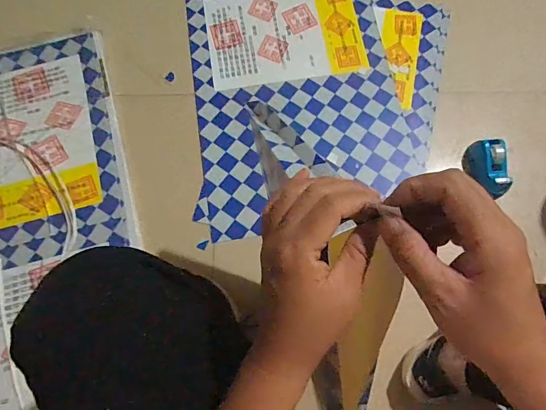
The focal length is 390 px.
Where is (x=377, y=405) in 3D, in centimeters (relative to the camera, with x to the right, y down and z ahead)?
(18.7, 35.7, 70.2)

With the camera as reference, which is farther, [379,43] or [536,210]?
[379,43]

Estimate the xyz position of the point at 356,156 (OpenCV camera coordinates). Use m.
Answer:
(0.182, -0.106, 0.855)

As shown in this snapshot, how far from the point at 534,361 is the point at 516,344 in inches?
0.55

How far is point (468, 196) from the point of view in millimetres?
235

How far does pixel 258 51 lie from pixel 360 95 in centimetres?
26.4

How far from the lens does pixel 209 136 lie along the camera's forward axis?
2.855 ft

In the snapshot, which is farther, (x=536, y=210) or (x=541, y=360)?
(x=536, y=210)

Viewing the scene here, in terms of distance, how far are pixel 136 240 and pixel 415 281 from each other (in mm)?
662

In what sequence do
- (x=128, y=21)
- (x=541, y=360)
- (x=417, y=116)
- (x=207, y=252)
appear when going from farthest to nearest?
1. (x=128, y=21)
2. (x=417, y=116)
3. (x=207, y=252)
4. (x=541, y=360)

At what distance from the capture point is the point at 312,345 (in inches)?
10.31

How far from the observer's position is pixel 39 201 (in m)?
0.82

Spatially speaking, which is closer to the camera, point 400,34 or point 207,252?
point 207,252

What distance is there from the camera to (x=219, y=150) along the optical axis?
86.0cm

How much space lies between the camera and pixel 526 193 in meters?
0.81

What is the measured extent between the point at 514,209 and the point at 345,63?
1.604 feet

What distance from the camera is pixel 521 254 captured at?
0.767ft

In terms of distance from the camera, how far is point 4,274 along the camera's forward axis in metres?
0.79

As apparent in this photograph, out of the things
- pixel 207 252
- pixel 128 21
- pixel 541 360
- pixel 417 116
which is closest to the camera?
pixel 541 360

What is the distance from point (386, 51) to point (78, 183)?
2.483 feet

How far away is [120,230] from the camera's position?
2.619 ft

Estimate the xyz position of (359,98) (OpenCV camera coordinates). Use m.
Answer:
(0.197, -0.244, 0.898)

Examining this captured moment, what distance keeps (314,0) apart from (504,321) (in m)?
0.95
